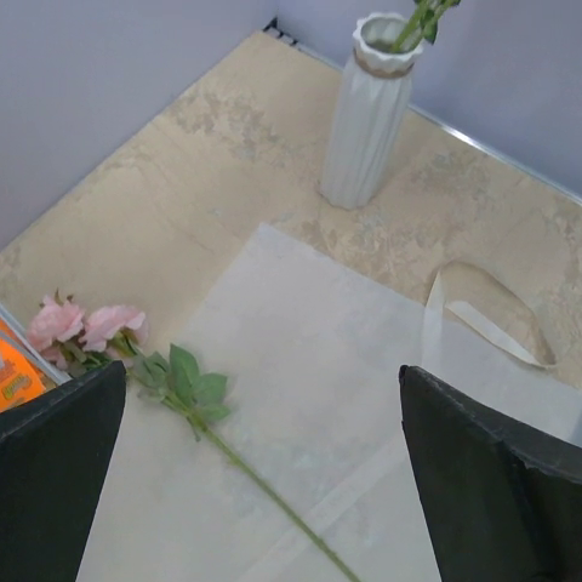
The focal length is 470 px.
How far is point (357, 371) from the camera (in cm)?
56.4
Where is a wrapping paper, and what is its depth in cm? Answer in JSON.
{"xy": [315, 364], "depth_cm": 56.5}
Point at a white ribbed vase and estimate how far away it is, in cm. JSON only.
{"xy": [367, 115], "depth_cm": 50.8}
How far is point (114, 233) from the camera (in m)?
0.623
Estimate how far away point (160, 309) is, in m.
0.582
